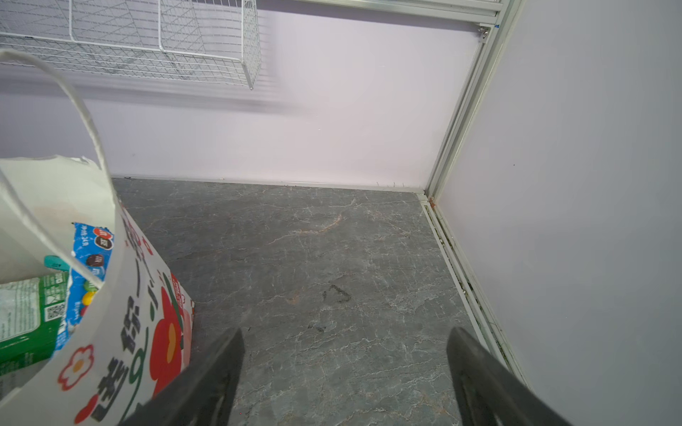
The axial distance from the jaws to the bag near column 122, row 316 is 4.5 centimeters.
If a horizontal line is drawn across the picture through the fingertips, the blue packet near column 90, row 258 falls above it.
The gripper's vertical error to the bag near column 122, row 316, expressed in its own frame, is 3.9 centimeters down.
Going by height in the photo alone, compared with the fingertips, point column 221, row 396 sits lower.
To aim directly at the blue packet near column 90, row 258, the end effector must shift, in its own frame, down.
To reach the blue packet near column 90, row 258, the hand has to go left.
